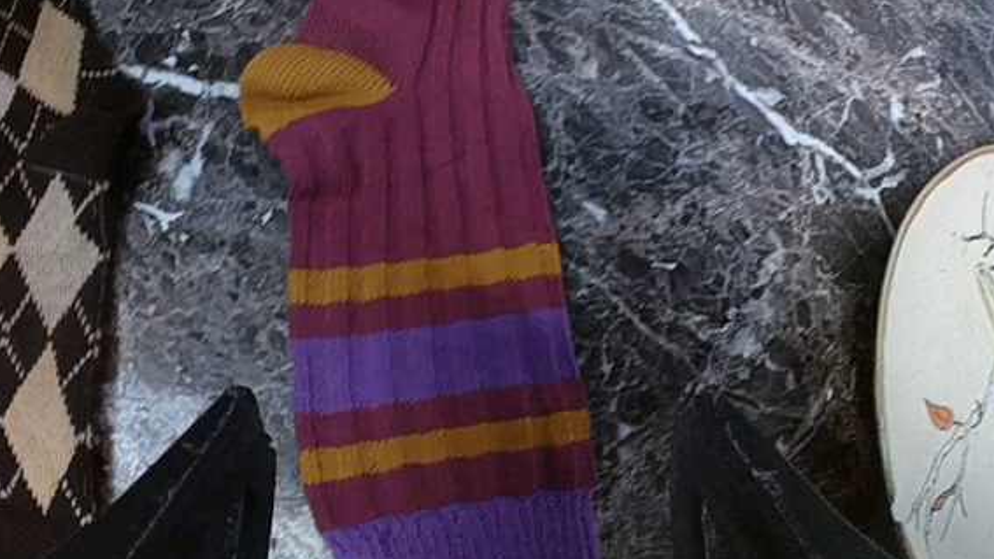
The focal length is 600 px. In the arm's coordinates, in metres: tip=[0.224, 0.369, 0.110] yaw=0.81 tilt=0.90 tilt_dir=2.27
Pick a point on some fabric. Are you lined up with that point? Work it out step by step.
Fabric: at (439, 398)
Going straight down, the gripper lands at: (427, 410)
Error right in the picture: about 0.004 m
Error up in the picture: about 0.003 m
Picture right, in the arm's axes = (cos(yaw), sin(yaw)) = (cos(0.81), sin(0.81)) = (0.689, 0.724)
Picture up, in the arm's axes = (-sin(yaw), cos(yaw)) = (-0.724, 0.689)
Move = error right * picture right + error up * picture up = 0.004 * (0.689, 0.724) + 0.003 * (-0.724, 0.689) = (0.001, 0.005) m
New position = tip + move = (0.224, 0.369) + (0.001, 0.005) = (0.225, 0.374) m
Length of the move = sqrt(0.001^2 + 0.005^2) = 0.005 m
Lined up (within 0.02 m)? 0.005 < 0.02, so yes
